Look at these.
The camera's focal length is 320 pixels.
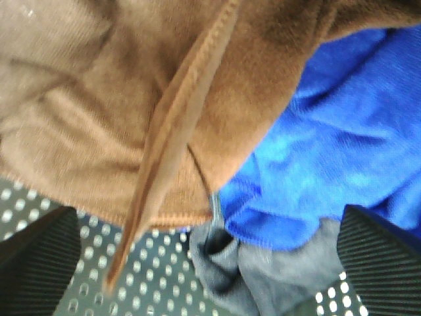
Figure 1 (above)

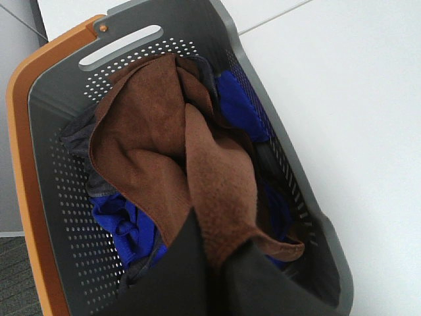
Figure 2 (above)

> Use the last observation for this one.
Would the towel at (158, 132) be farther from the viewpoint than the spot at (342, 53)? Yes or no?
No
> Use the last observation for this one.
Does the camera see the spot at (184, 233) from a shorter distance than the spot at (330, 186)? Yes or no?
Yes
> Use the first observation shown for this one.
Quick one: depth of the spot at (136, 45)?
16.1cm
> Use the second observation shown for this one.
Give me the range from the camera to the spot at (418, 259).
41.0cm
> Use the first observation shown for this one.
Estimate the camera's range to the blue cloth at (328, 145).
16.6cm
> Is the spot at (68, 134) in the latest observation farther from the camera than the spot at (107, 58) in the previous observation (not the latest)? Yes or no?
Yes
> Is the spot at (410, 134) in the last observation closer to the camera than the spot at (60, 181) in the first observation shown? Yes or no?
No
